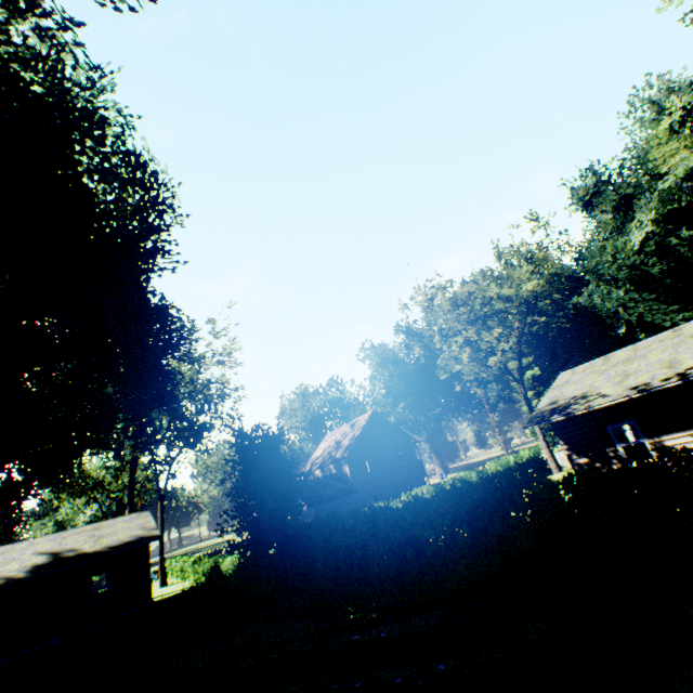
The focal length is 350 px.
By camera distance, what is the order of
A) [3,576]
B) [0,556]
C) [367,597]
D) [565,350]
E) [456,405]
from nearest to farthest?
[367,597] < [3,576] < [0,556] < [565,350] < [456,405]

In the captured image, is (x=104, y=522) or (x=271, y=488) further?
(x=104, y=522)

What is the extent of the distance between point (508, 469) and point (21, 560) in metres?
36.2

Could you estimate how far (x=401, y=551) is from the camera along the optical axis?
10.4m

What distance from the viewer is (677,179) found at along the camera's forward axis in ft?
131

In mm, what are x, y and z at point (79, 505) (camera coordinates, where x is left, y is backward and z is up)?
(60951, -79125, -36224)

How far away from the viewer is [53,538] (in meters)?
23.3

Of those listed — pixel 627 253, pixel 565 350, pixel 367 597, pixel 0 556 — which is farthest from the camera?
pixel 565 350

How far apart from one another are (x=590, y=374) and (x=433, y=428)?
63.7 m

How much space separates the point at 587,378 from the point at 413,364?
62.3 metres

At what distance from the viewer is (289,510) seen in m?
15.3

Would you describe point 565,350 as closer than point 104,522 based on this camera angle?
No

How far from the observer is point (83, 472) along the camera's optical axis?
51250 millimetres

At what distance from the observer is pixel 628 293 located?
4950 centimetres

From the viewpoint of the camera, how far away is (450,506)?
981 centimetres

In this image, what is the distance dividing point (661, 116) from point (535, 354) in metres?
38.7

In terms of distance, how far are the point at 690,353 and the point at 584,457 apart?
5596mm

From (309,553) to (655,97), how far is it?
2306 inches

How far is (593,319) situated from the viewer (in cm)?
5306

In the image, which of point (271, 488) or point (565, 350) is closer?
point (271, 488)

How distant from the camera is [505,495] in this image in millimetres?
8172

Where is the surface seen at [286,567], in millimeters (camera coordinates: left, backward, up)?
(2654, -15305, -9781)

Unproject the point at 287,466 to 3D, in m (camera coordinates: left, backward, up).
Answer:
(2.80, -16.42, -5.67)
